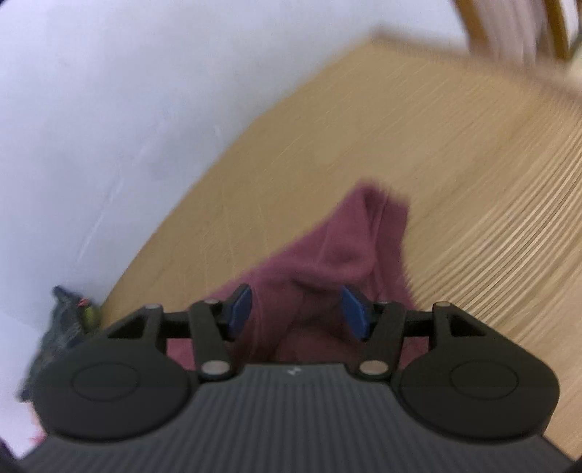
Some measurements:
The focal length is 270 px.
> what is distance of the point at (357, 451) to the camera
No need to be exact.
Roughly 0.04 m.
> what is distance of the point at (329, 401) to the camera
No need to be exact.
Roughly 0.05 m.
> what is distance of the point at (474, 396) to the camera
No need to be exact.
Roughly 0.04 m.
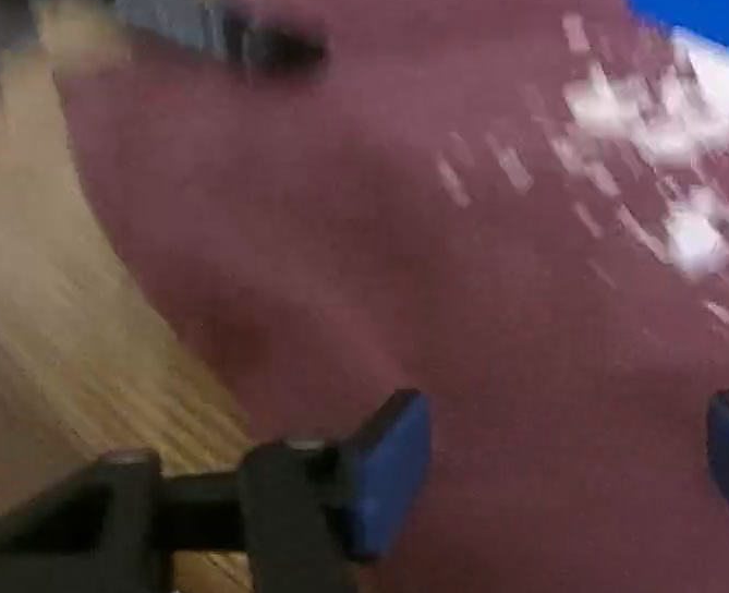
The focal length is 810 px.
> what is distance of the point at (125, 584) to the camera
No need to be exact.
Roughly 0.07 m.
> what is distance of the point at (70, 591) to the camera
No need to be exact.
Roughly 0.07 m.
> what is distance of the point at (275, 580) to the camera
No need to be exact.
Roughly 0.07 m.
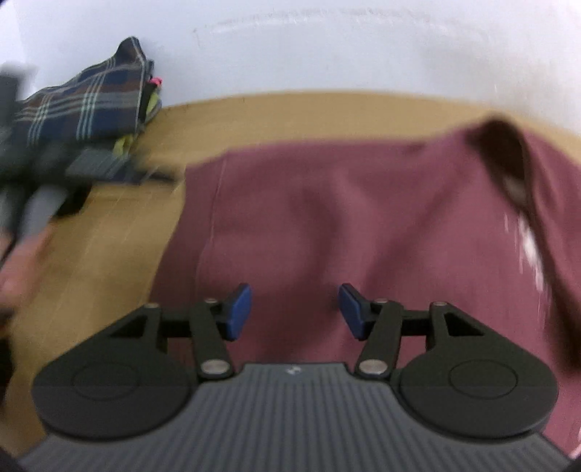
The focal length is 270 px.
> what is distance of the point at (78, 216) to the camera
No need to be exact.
Roughly 0.31 m.
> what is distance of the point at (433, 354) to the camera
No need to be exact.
Roughly 0.06 m.
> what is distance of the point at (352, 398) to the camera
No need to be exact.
Roughly 0.05 m.
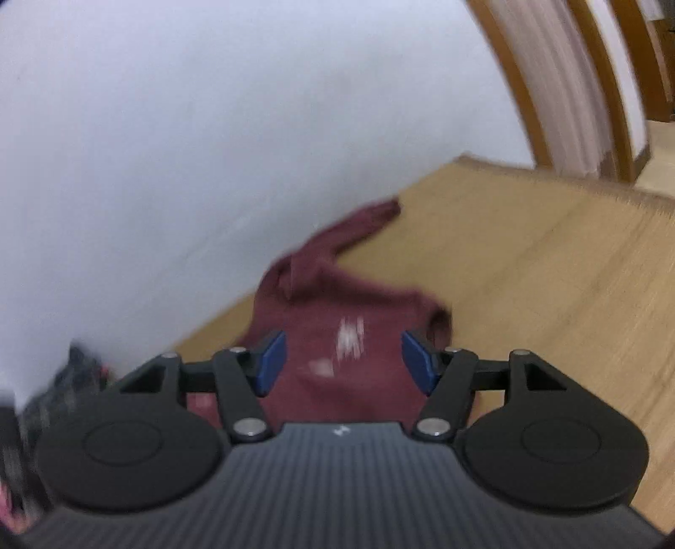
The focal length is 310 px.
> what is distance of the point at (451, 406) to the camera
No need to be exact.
Roughly 0.07 m.
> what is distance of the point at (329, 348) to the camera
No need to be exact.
Roughly 0.40 m.
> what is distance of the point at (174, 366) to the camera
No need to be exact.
Roughly 0.08 m.
